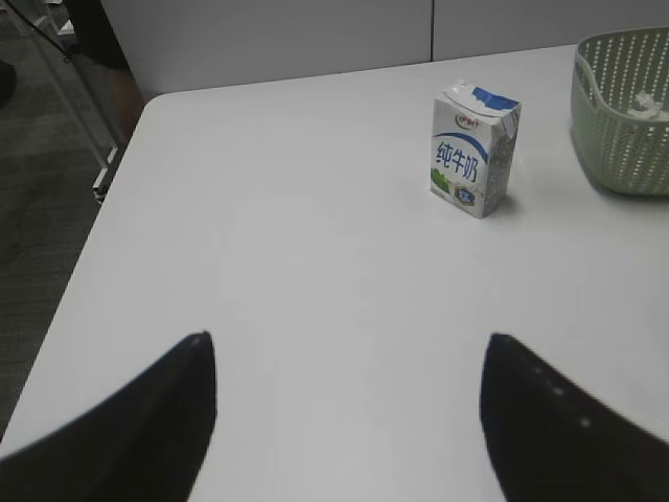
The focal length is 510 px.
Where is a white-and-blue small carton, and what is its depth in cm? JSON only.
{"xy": [474, 152], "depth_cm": 43.5}
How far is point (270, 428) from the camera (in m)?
0.36
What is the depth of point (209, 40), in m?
0.65
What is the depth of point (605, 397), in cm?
36.3
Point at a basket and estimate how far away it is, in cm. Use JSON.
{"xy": [625, 117], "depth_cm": 42.3}
